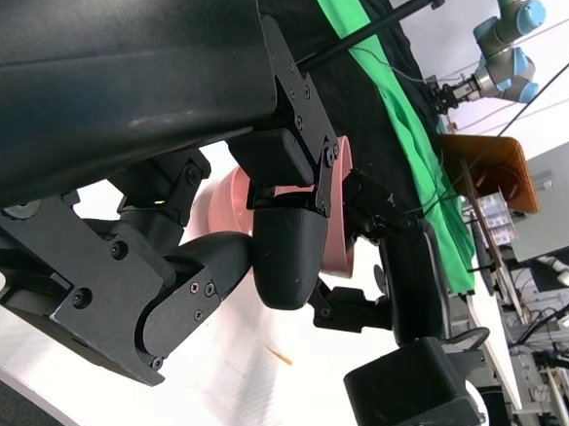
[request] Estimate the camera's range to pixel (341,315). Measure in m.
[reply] The camera is 0.28 m from pixel (341,315).
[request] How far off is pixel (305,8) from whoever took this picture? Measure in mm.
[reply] 760 mm or so.
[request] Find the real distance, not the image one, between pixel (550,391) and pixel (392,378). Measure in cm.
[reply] ~388 cm
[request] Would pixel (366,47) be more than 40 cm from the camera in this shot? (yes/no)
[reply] Yes.
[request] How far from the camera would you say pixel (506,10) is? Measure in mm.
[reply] 1073 mm.
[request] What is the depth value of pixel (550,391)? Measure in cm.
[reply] About 310 cm from the camera.
